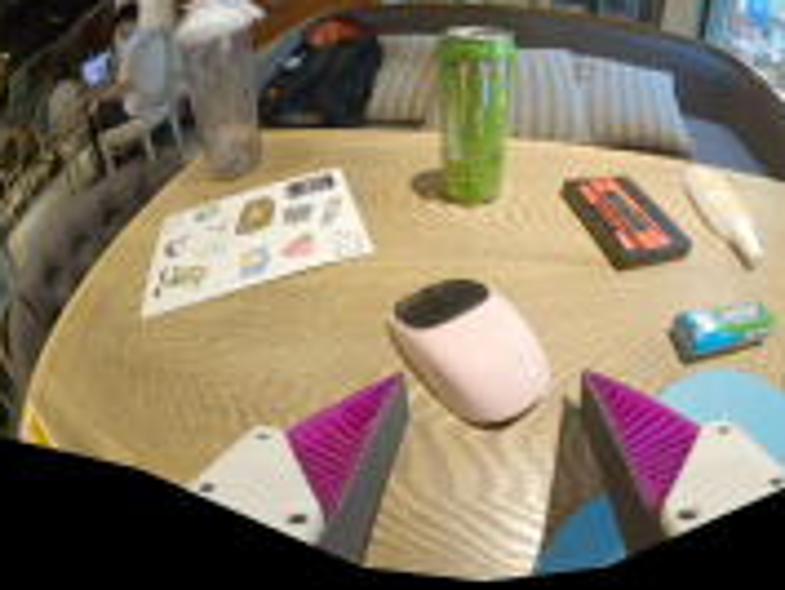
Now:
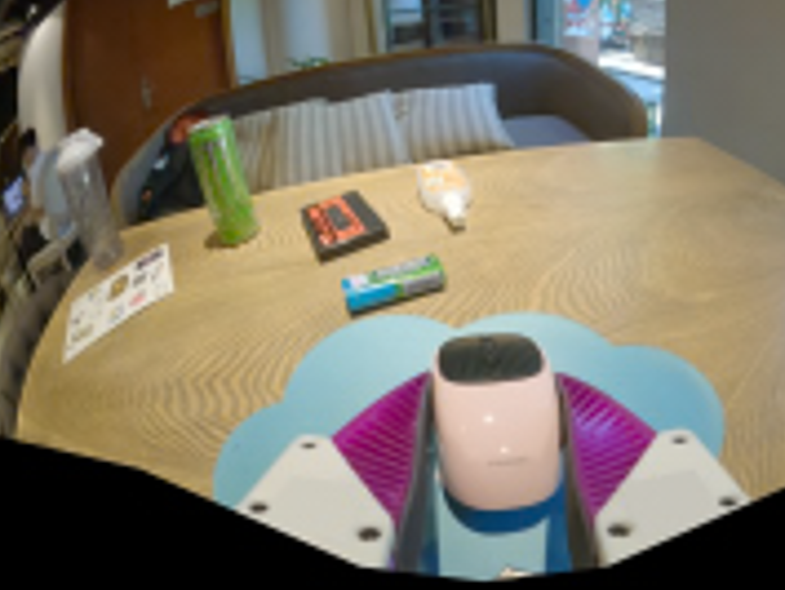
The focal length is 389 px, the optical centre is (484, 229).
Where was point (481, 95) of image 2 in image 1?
[663, 84]
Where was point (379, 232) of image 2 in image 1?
[683, 248]
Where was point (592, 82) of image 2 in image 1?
[770, 107]
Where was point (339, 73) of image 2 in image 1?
[517, 17]
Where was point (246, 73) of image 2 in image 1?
out of view
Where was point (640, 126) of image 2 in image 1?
out of view
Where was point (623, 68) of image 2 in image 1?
out of view
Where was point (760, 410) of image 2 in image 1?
out of view
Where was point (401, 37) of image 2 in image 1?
out of view
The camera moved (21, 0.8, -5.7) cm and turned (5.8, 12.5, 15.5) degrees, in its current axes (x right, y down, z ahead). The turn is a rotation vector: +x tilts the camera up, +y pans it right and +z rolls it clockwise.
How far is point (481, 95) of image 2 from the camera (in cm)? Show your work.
Same point in image 1: (663, 84)
Lens distortion: too large to triangulate
Depth ≈ 130.4 cm
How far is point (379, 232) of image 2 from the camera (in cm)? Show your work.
Same point in image 1: (683, 248)
Lens distortion: too large to triangulate
Depth ≈ 38.2 cm
